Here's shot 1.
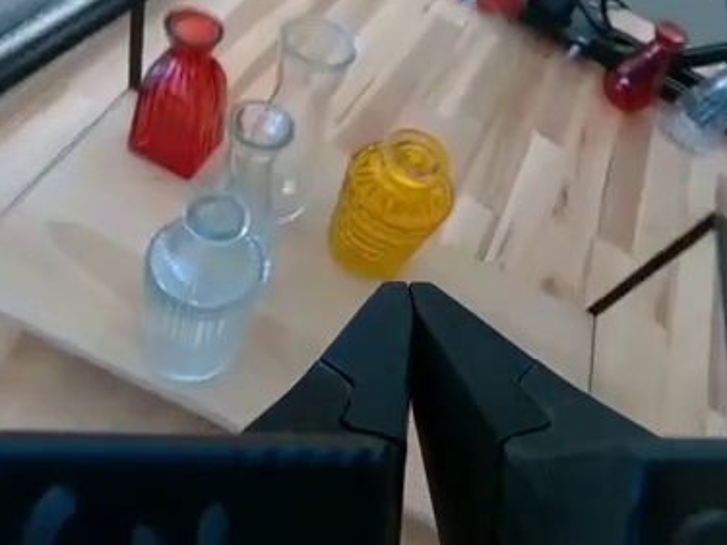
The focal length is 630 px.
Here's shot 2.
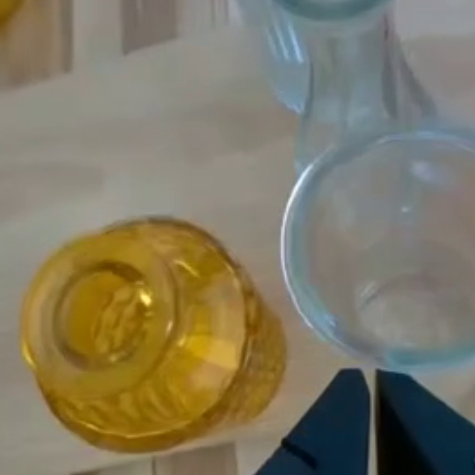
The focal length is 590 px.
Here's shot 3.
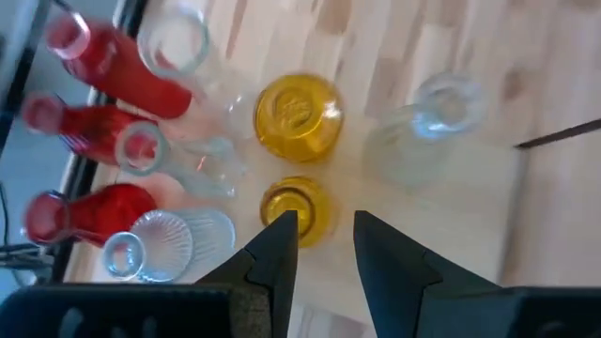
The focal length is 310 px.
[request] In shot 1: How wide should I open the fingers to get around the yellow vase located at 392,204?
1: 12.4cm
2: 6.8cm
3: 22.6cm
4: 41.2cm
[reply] 2
